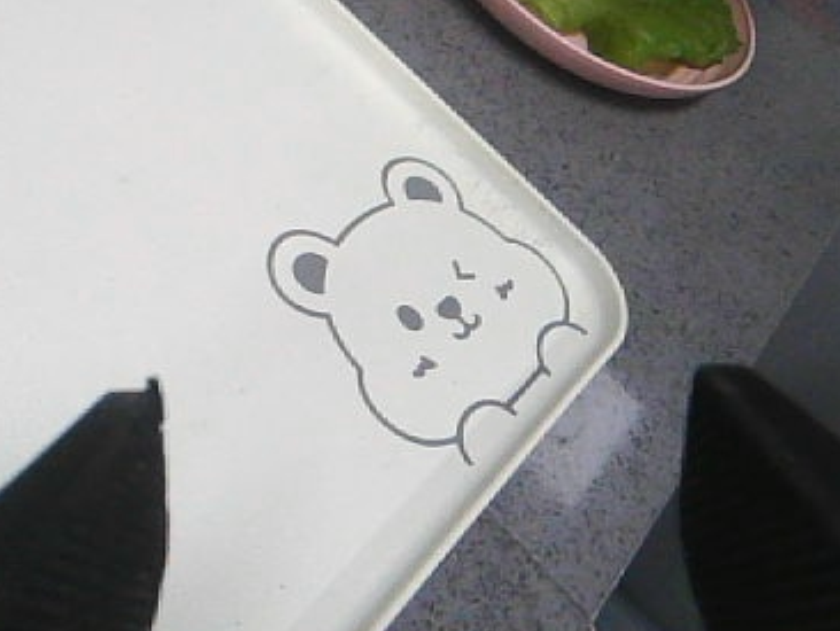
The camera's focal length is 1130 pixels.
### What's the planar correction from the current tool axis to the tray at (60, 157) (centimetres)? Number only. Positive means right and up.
(-11.3, -6.3)

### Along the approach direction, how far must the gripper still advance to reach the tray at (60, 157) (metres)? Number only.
0.251

